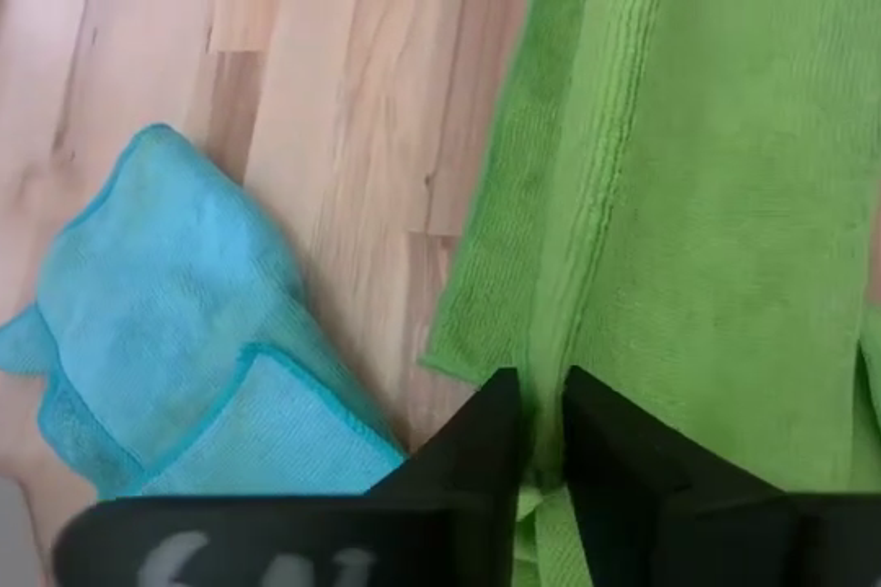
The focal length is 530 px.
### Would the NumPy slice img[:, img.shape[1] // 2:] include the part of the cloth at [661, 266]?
yes

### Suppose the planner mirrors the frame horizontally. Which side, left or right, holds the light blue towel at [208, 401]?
right

